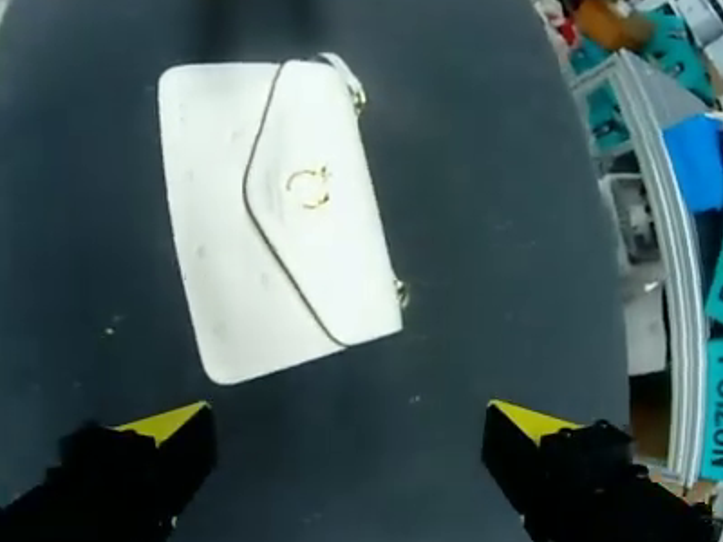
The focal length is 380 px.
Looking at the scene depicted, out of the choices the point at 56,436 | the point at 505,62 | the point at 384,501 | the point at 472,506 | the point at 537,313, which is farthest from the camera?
the point at 505,62

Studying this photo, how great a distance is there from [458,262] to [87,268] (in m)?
0.292

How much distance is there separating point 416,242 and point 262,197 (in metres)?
0.142

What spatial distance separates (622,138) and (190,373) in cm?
197.1

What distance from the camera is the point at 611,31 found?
132.4cm

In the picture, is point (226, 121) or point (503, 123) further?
point (503, 123)

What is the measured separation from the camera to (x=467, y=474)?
30.0cm

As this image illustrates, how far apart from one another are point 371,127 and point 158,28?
0.216 meters

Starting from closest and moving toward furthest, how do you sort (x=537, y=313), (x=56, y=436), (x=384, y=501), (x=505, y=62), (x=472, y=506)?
1. (x=56, y=436)
2. (x=384, y=501)
3. (x=472, y=506)
4. (x=537, y=313)
5. (x=505, y=62)

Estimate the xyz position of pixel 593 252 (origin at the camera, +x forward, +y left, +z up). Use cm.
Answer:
(40.1, -28.0, 2.2)

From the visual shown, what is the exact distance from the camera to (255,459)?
0.242 m

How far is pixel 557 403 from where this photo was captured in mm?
349

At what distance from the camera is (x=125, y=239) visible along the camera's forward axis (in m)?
0.230

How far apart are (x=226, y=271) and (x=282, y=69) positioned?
14.0 cm

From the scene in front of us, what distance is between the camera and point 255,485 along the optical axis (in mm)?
239

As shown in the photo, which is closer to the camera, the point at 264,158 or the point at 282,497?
the point at 264,158

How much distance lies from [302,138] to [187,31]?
0.173 metres

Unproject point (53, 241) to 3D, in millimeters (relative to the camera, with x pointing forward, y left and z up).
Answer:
(208, 219, 21)

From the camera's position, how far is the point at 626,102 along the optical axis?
63.6 centimetres

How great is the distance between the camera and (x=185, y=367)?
0.771 ft

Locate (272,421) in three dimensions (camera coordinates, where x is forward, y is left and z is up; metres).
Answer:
(0.250, 0.062, -0.107)

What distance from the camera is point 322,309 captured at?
21.8cm

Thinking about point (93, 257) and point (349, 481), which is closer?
point (93, 257)
